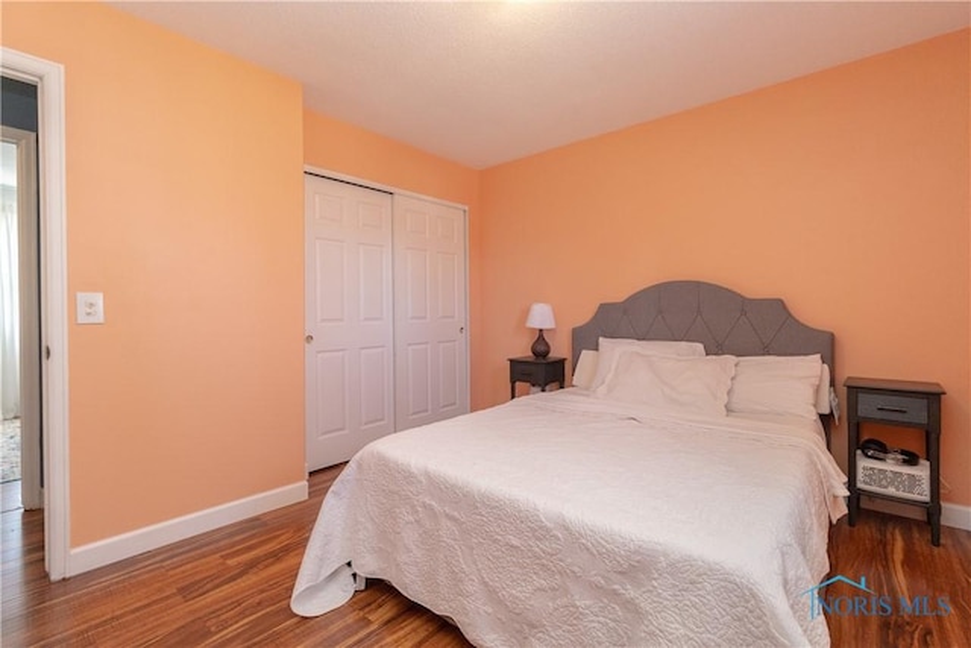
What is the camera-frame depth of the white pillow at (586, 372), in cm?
319.5
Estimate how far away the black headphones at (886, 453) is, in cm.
225.6
